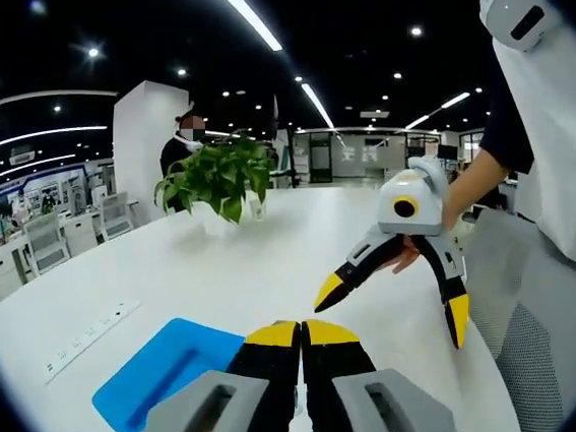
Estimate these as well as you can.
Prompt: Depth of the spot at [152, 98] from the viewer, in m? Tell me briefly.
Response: 2.42 metres or so.

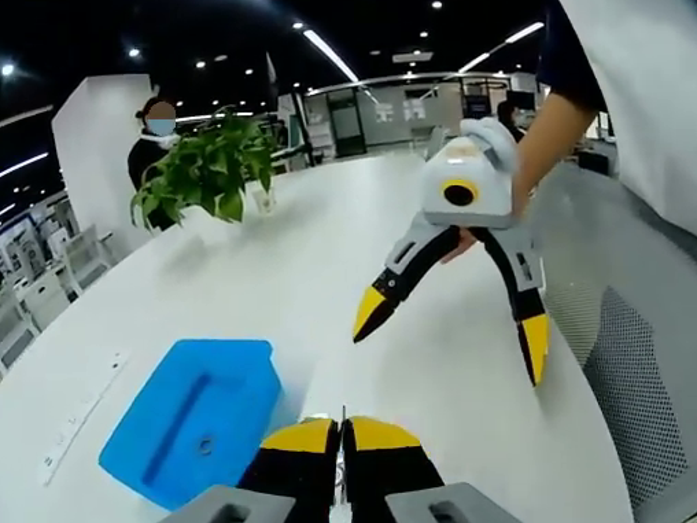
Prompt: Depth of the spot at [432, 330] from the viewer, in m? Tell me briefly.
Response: 0.29 metres or so.

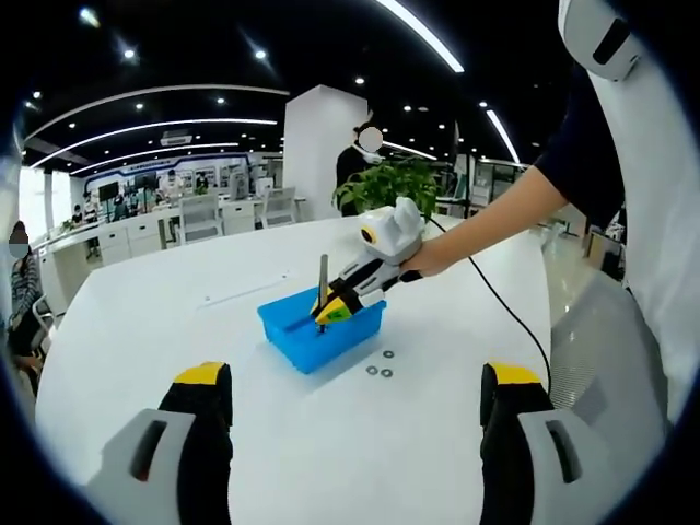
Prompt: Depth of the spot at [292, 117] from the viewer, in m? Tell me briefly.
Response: 3.25 metres or so.

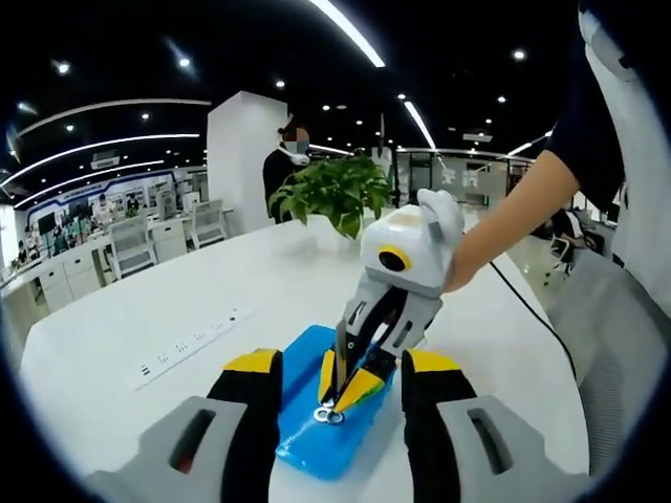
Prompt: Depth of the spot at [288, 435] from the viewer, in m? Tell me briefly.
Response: 0.16 metres or so.

